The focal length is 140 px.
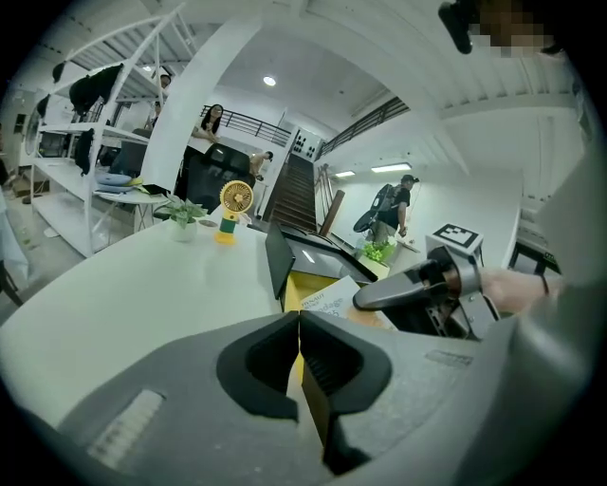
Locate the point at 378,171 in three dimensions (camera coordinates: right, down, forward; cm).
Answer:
(198.2, -173.9, 311.5)

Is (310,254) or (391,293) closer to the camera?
(391,293)

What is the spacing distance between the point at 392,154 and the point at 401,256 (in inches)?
90.90

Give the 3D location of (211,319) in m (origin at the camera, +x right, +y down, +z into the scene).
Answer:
(-0.107, 0.095, 0.144)

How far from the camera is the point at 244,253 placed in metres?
0.323

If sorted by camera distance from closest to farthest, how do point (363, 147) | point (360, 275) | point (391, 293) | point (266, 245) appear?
point (391, 293)
point (360, 275)
point (266, 245)
point (363, 147)

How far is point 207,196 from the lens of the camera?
0.911 meters

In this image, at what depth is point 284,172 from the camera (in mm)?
2827

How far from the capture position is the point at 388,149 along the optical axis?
254.1cm

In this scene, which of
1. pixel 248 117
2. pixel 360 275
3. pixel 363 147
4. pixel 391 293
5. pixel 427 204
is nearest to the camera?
pixel 391 293

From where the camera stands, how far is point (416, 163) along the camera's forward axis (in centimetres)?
247.8

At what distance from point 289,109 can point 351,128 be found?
3.996 meters

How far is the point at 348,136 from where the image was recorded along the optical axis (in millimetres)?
3797

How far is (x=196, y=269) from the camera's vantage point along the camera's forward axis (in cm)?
20.8

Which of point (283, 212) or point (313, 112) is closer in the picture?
point (283, 212)

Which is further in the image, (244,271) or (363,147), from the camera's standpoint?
(363,147)

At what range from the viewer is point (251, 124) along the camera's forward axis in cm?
527.0

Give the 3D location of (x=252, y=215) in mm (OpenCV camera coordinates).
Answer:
(-1022, -544, 3025)

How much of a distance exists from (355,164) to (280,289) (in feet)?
16.908

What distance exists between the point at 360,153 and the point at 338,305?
4.221 m

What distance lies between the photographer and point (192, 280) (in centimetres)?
18.1

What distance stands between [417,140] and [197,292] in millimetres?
3318

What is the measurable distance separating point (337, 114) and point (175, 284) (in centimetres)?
794.3
